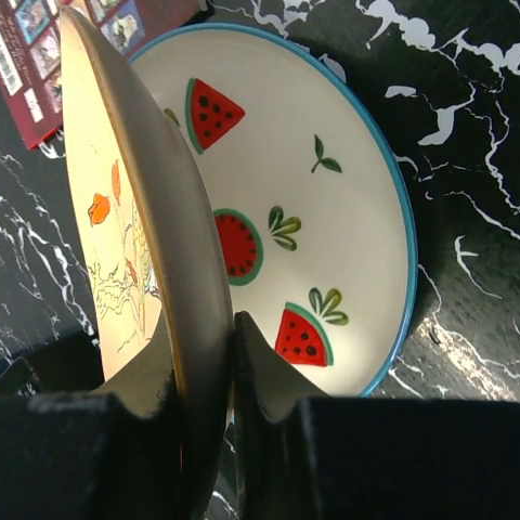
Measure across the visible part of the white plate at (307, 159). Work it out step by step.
True size ≈ 16.4 cm
Opposite edges: (227, 25), (376, 383)
Size in pixels = √((376 − 227)² + (383 − 25)²) = 388 px
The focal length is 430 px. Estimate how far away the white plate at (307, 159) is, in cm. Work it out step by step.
Depth = focal length × true size ÷ size in pixels = 430 × 16.4 ÷ 388 = 18.2 cm
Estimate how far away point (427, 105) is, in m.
0.155
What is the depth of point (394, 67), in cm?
15.8
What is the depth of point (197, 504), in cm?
9.7
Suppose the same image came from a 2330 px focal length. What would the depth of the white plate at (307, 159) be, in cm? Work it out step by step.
Depth = focal length × true size ÷ size in pixels = 2330 × 16.4 ÷ 388 = 98.5 cm
